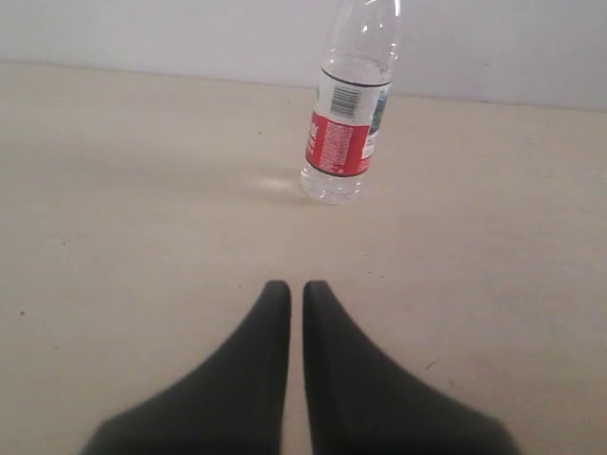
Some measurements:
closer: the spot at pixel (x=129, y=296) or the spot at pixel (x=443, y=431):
The spot at pixel (x=443, y=431)
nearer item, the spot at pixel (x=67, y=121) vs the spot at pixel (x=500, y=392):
The spot at pixel (x=500, y=392)
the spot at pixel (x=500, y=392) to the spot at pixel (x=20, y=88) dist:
0.562 m
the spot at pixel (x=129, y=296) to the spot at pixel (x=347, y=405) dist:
0.279 m
